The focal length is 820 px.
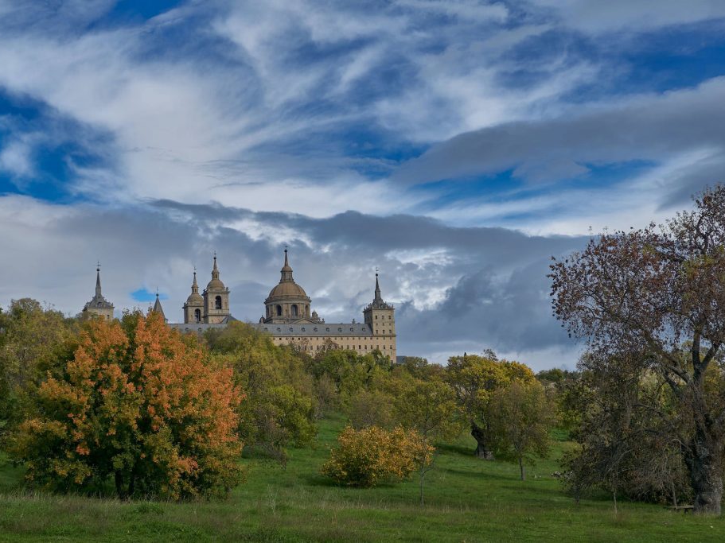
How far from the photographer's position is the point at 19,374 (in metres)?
53.6

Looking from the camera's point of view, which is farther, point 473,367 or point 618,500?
point 473,367

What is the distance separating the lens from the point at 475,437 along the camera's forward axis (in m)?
66.5

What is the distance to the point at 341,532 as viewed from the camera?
20.3 m

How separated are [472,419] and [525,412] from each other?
26.3 feet

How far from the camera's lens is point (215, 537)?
1999cm

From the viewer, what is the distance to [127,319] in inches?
1373

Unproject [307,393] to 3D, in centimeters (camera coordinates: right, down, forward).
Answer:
(-450, 1005, 6700)

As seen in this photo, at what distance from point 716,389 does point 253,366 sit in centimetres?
3333

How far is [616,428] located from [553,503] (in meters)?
8.51

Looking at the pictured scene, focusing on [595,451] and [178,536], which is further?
[595,451]

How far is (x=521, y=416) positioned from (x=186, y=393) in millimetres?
29554

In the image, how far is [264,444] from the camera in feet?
163

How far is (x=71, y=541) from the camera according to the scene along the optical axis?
61.5ft

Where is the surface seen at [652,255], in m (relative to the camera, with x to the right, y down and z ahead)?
(10.18, -0.56, 28.62)

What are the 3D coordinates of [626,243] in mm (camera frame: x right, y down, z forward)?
(9412, -991, 29105)

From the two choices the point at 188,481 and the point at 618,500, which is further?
the point at 618,500

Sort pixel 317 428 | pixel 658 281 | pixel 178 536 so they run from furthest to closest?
pixel 317 428 → pixel 658 281 → pixel 178 536

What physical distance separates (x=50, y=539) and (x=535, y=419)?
40.9m

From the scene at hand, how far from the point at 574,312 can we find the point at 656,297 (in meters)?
2.83

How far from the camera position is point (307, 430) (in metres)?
55.1

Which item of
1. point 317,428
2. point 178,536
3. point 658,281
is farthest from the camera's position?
point 317,428

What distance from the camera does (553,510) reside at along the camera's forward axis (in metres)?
30.0
